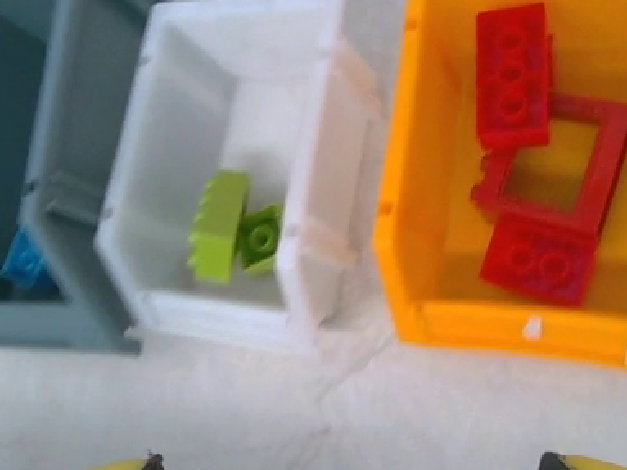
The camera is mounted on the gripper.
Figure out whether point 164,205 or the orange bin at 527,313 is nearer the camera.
orange bin at 527,313
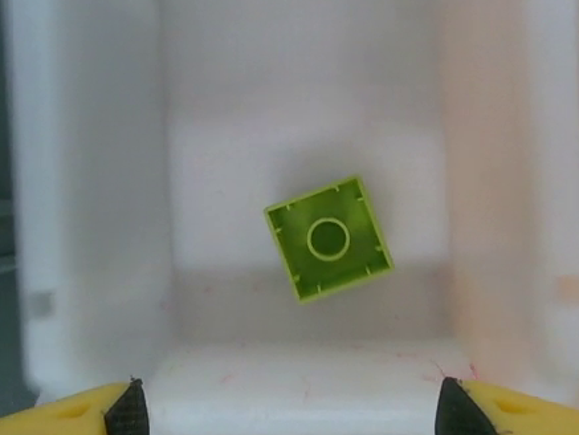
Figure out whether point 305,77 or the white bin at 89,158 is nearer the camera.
white bin at 89,158
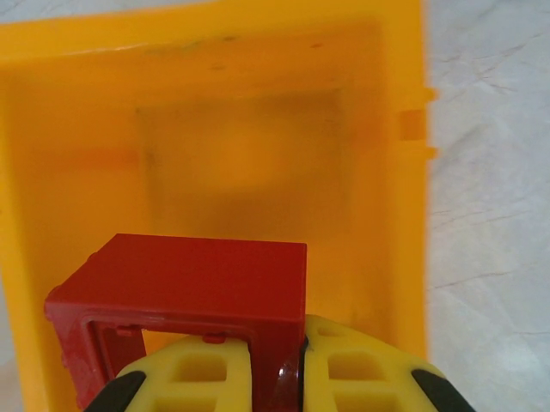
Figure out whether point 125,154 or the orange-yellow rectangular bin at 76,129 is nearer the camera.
orange-yellow rectangular bin at 76,129
